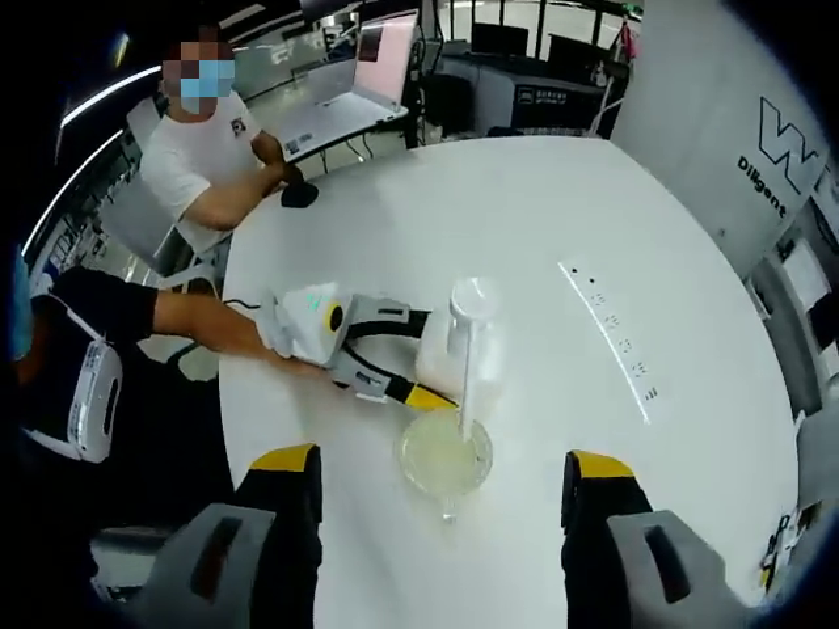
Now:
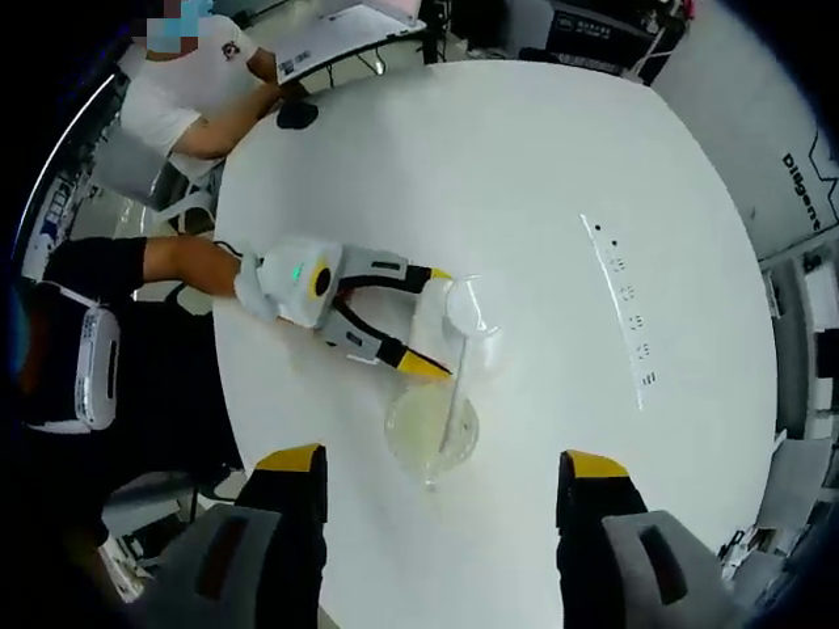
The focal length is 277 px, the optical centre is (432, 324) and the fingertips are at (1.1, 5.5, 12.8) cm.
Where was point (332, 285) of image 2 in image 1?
[343, 326]
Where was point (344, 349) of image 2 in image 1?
[353, 389]
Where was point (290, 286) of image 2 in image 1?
[308, 316]
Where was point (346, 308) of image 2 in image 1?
[354, 353]
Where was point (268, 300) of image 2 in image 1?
[284, 333]
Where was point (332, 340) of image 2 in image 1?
[342, 380]
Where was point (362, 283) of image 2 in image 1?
[368, 331]
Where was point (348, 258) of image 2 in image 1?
[356, 307]
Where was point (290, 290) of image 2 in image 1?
[307, 320]
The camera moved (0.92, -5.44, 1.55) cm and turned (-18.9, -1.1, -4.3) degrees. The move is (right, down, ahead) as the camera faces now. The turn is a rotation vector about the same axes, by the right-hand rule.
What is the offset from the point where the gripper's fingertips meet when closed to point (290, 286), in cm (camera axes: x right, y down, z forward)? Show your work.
Same point in image 1: (308, 316)
Lens distortion: small
Without the rotation = (308, 316) rotated by (18.9, 1.1, 4.3) degrees = (310, 211)
Shift in y = 211 - 286 = -75 px
Pixels from centre = 211 - 324 = -113 px
Depth = (focal length * move down - pixels from centre * move ahead) / shift = (277 * (-5.44) - (-113) * 1.55) / (-75) = (-1506.88 - (-175.15)) / (-75) = -1331.73 / (-75) = 17.8 cm
Right of the camera: about -10.2 cm
Down from the camera: about -2.8 cm
From the fingertips = (right, down, depth) - fingertips = (-10.2, -2.8, 17.8) - (1.1, 5.5, 12.8) = (-11.3, -8.3, 5.0) cm
Between the fingers? no
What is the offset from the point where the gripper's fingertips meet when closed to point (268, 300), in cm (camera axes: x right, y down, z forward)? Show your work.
Same point in image 1: (284, 333)
Lens distortion: significant, but it mostly cancels in the depth
Without the rotation = (284, 333) rotated by (18.9, 1.1, 4.3) degrees = (287, 228)
Shift in y = 228 - 300 = -72 px
Pixels from centre = 228 - 324 = -96 px
Depth = (focal length * move down - pixels from centre * move ahead) / shift = (277 * (-5.44) - (-96) * 1.55) / (-72) = (-1506.88 - (-148.8)) / (-72) = -1358.08 / (-72) = 18.9 cm
Right of the camera: about -13.0 cm
Down from the camera: about -1.9 cm
From the fingertips = (right, down, depth) - fingertips = (-13.0, -1.9, 18.9) - (1.1, 5.5, 12.8) = (-14.1, -7.4, 6.1) cm
Between the fingers? no
